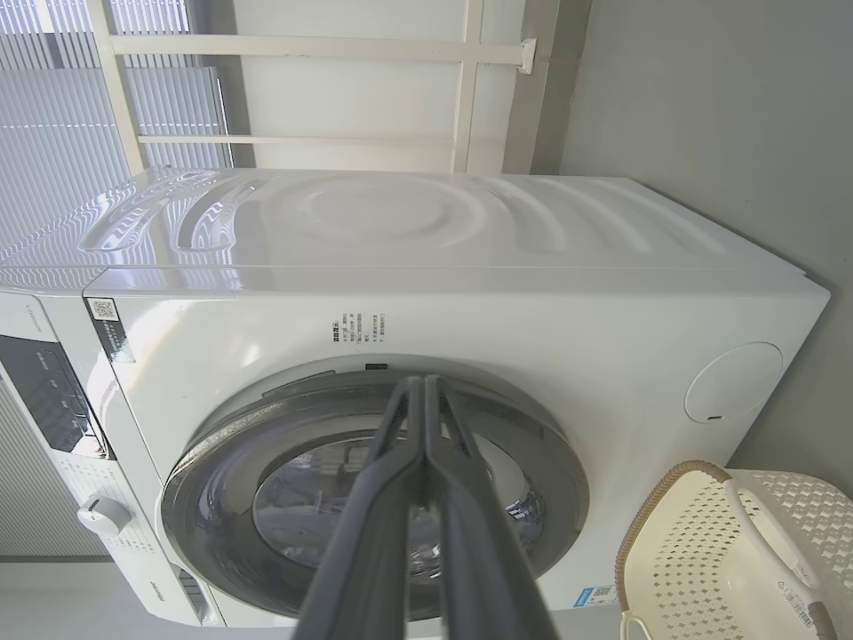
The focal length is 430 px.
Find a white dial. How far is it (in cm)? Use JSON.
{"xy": [103, 516], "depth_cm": 47.9}
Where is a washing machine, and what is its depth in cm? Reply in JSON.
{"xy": [464, 267], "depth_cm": 38.3}
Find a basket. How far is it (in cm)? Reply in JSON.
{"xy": [774, 550], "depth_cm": 32.0}
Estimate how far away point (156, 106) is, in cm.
90.6
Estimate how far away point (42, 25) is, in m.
0.803
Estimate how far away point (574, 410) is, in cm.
42.3
